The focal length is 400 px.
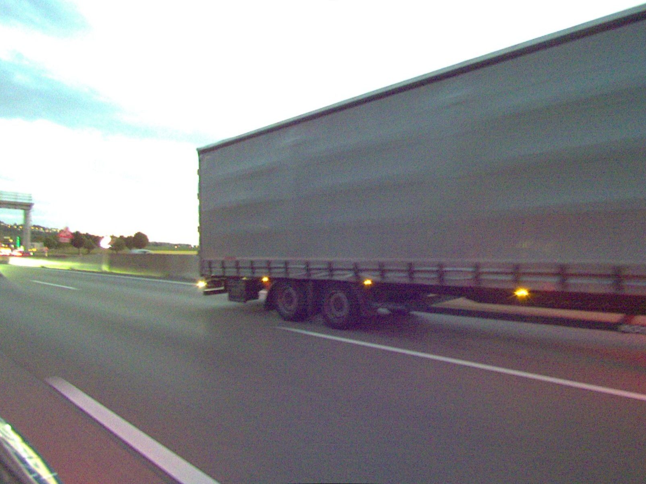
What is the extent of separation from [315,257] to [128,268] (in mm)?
19139

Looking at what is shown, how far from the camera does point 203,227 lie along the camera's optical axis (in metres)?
10.00

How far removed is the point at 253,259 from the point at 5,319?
5441 millimetres

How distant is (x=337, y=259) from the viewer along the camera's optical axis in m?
7.08

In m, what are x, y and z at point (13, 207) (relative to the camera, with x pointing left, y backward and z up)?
(32.95, -44.00, 3.55)

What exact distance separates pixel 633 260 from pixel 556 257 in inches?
29.3

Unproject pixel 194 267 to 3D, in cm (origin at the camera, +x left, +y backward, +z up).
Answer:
(325, -1029, -62)

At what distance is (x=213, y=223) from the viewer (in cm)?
971

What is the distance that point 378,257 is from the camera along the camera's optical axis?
650 centimetres

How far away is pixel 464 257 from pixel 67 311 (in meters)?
9.06

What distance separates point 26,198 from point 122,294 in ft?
133

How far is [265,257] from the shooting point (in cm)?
839

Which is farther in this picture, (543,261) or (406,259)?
(406,259)

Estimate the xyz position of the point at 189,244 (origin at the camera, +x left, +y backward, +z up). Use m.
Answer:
(3.43, -10.47, -0.06)

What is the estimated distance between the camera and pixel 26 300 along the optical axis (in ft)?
40.5

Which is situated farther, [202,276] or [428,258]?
[202,276]

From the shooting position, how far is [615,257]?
4.35 meters

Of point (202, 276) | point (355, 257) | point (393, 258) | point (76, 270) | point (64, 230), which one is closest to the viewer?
point (393, 258)

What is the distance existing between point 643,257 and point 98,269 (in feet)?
94.1

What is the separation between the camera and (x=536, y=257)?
491cm

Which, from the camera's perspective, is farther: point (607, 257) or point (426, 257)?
point (426, 257)

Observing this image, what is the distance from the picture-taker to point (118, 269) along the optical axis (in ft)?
79.2

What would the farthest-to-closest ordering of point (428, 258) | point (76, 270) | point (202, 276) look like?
1. point (76, 270)
2. point (202, 276)
3. point (428, 258)
